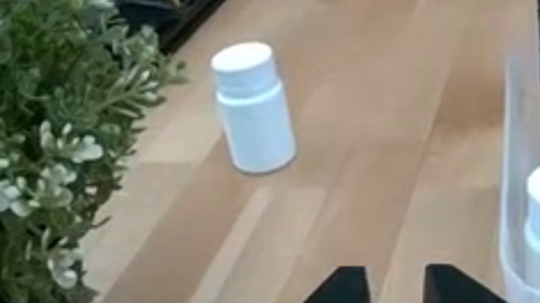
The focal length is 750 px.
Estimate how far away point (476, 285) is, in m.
0.097
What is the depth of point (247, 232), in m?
0.416
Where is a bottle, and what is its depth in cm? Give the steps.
Pixel: (247, 81)
Endpoints: (239, 44), (267, 171)
Apparent size = sqrt((267 - 239)^2 + (171 - 44)^2) = 130 px
True size: about 8.0 cm
Distance from the camera = focal length * true size / apparent size = 750 * 8.0 / 130 = 46.2 cm
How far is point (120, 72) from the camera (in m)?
0.255
